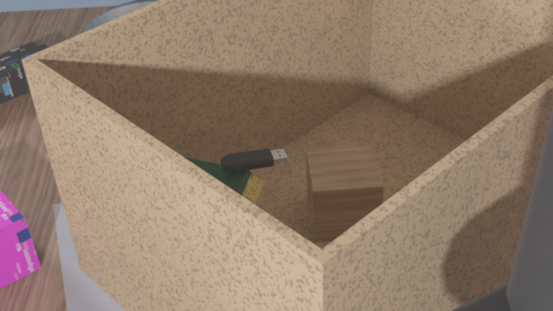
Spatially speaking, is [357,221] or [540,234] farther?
[357,221]

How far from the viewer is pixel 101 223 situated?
1.953 ft

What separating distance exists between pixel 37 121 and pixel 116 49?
31.9 centimetres

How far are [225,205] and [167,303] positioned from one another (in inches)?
6.70

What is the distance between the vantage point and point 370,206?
0.68 meters

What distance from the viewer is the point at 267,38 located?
2.391ft

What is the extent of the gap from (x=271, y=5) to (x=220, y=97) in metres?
0.10

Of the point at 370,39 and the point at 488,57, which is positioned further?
the point at 370,39

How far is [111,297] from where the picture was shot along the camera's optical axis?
0.66m

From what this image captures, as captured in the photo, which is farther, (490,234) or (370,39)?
(370,39)

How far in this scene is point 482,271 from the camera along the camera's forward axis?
0.56 m

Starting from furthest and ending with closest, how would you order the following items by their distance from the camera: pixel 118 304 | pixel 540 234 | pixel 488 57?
pixel 488 57, pixel 118 304, pixel 540 234

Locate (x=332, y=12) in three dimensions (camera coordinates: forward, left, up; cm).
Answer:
(78.3, -5.8, 14.6)

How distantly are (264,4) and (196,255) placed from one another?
11.75 inches

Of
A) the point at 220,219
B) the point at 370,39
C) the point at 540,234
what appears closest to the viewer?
the point at 540,234

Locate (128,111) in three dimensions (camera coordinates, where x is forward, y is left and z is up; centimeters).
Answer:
(64.3, 12.5, 3.7)

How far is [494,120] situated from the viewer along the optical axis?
1.559 feet

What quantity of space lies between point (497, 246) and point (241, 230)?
0.724 feet

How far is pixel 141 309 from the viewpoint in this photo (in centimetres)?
62.0

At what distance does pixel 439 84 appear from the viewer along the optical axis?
0.81 meters

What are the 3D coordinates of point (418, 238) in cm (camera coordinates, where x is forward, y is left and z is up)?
(45.3, -8.4, -4.9)

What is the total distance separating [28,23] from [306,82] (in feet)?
1.59

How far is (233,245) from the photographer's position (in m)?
0.45
